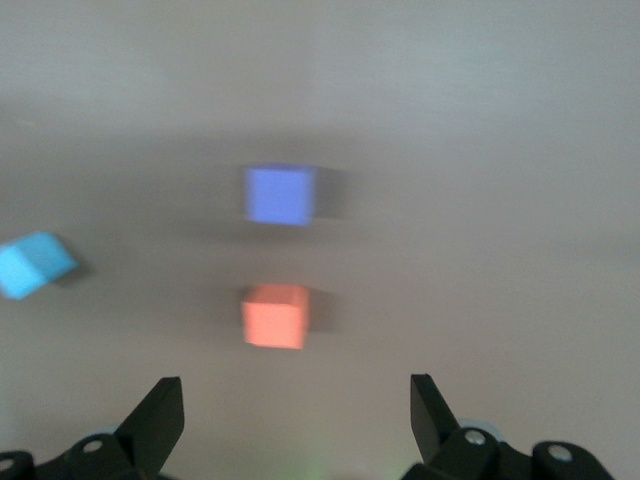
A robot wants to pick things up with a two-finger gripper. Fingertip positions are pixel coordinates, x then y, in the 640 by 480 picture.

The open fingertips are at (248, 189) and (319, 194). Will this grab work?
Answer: Yes

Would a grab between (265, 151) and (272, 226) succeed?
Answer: Yes

